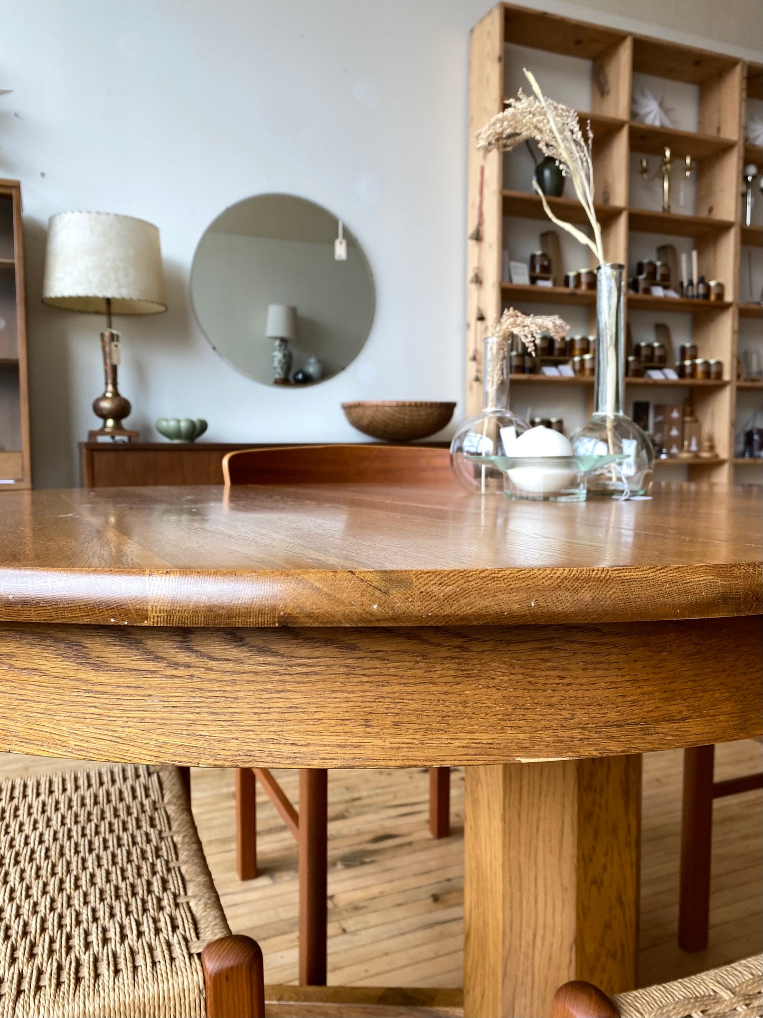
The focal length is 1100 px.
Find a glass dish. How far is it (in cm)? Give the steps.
Position in the image: (553, 475)
Endpoints: (467, 457), (622, 474)
Size in pixels = √((622 - 467)² + (474 - 457)²) = 156 px
Physical size ≈ 20.8 cm
Depth = focal length × physical size / size in pixels = 1100 × 20.8 / 156 = 146.7 cm
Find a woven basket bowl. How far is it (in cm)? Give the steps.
Position in the image: (398, 418)
Endpoints: (345, 416), (450, 418)
Size in pixels = √((450 - 345)² + (418 - 416)²) = 105 px
Physical size ≈ 31.7 cm
Depth = focal length × physical size / size in pixels = 1100 × 31.7 / 105 = 332.1 cm
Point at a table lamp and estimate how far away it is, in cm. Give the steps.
Position in the image: (104, 287)
Endpoints: (97, 212), (122, 438)
Size in pixels = √((122 - 97)² + (438 - 212)²) = 227 px
Physical size ≈ 60.8 cm
Depth = focal length × physical size / size in pixels = 1100 × 60.8 / 227 = 294.6 cm
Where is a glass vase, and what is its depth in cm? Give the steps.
Position in the image: (610, 400)
Endpoints: (606, 264), (619, 494)
Size in pixels = √((619 - 606)² + (494 - 264)²) = 230 px
Physical size ≈ 32.6 cm
Depth = focal length × physical size / size in pixels = 1100 × 32.6 / 230 = 155.9 cm
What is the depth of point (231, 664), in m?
1.016
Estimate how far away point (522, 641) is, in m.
1.021
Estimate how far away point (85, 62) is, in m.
3.227
